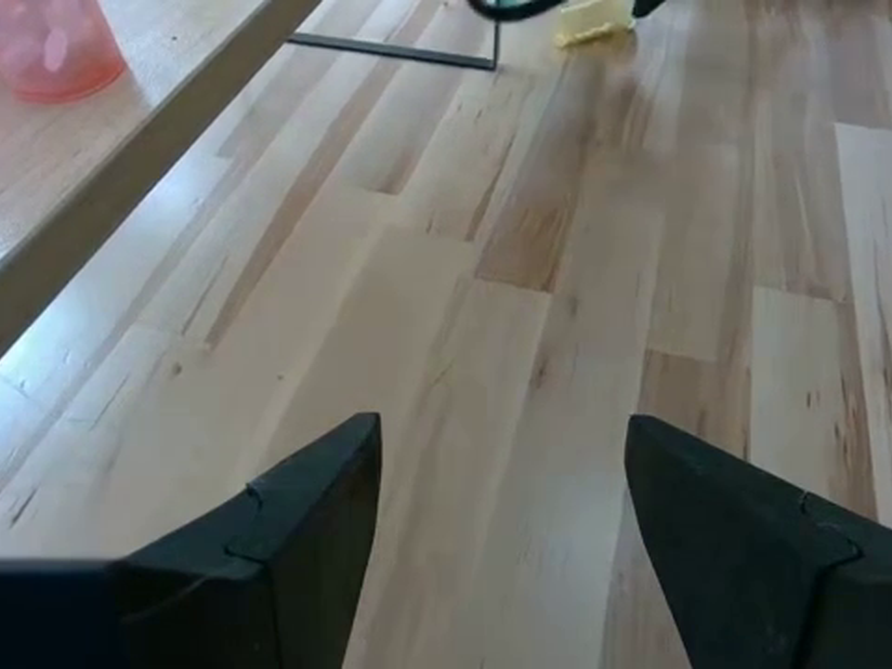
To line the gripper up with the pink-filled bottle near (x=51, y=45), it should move 0.086 meters left and 0.069 meters up.
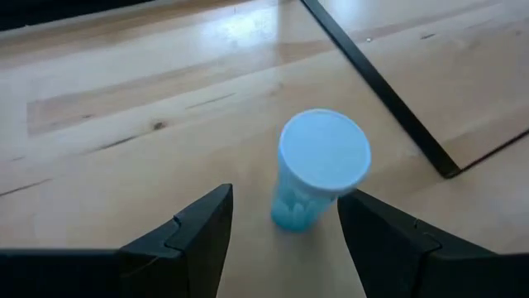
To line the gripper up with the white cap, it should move 0.007 meters right and 0.029 meters up.
